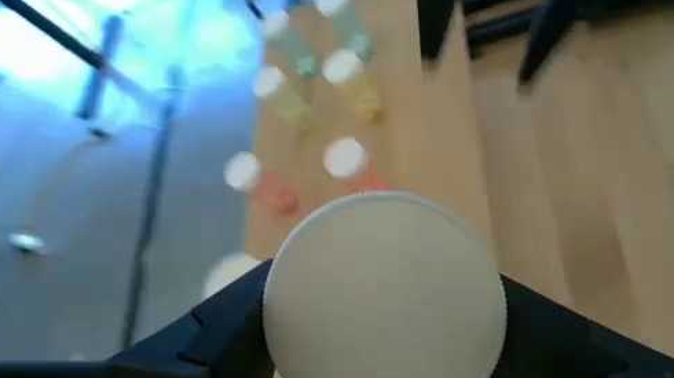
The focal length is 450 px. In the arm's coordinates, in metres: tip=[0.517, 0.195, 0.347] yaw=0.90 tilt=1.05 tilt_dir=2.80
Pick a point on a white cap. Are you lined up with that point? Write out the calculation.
White cap: at (384, 307)
Spot straight below the gripper: (377, 283)
Error right in the picture ≈ 0.005 m
Error up in the picture ≈ -0.011 m
Picture right, in the arm's axes = (cos(yaw), sin(yaw)) = (cos(0.90), sin(0.90)) = (0.622, 0.783)
Picture up, in the arm's axes = (-sin(yaw), cos(yaw)) = (-0.783, 0.622)
Move = error right × picture right + error up × picture up = 0.005 × (0.622, 0.783) + (-0.011) × (-0.783, 0.622) = (0.012, -0.003) m
Goal = tip + move = (0.517, 0.195) + (0.012, -0.003) = (0.529, 0.192) m
Length of the move = √(0.012² + (-0.003)²) = 0.012 m
Lined up (within 0.02 m)? 0.012 < 0.02, so yes
